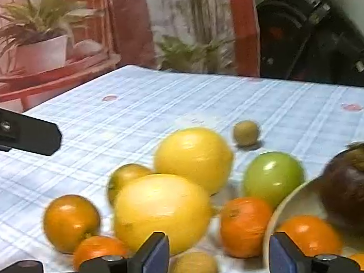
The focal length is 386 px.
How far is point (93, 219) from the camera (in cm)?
24.9
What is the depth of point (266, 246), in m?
0.221
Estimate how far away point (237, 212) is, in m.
0.236
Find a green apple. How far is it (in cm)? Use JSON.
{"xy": [274, 178], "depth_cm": 26.2}
